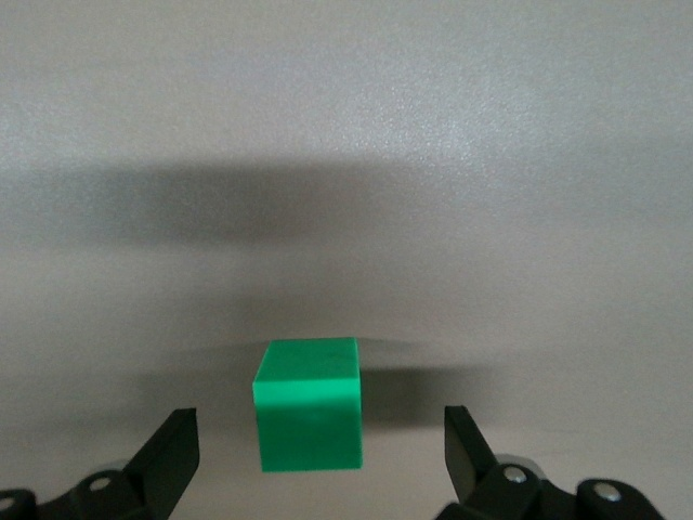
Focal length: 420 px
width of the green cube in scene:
1.3 in
